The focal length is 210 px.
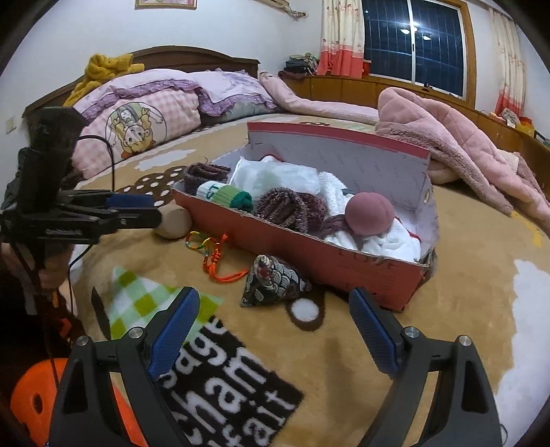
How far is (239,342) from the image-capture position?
133 mm

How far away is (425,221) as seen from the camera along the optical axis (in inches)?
7.13

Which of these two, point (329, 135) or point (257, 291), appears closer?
point (257, 291)

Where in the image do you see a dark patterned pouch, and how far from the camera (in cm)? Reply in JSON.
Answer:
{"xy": [272, 280], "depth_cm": 14.5}

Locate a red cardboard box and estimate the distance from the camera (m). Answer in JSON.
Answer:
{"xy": [320, 256], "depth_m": 0.151}

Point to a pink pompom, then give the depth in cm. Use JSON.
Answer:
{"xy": [370, 213], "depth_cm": 16.1}

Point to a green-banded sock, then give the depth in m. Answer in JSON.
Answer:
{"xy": [229, 197], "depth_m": 0.198}

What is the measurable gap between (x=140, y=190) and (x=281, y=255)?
353mm

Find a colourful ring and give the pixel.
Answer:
(215,256)

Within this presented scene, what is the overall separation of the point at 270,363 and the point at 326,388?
4.1 centimetres

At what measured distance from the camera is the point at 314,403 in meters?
0.095

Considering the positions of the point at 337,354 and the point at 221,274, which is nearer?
the point at 337,354

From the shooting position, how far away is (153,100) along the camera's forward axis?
23.88 inches

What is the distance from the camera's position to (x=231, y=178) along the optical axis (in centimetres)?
26.1

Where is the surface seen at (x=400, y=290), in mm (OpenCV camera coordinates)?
(89, 42, 128)

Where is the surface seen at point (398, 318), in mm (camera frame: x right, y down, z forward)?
(96, 68, 134)

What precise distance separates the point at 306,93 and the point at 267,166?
2421 mm

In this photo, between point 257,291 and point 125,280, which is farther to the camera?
point 125,280

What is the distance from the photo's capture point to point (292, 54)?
2091 mm

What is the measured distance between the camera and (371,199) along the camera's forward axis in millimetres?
162

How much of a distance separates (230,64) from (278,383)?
216.1 cm

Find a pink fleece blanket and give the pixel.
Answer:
[457, 144]

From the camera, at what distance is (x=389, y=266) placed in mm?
123
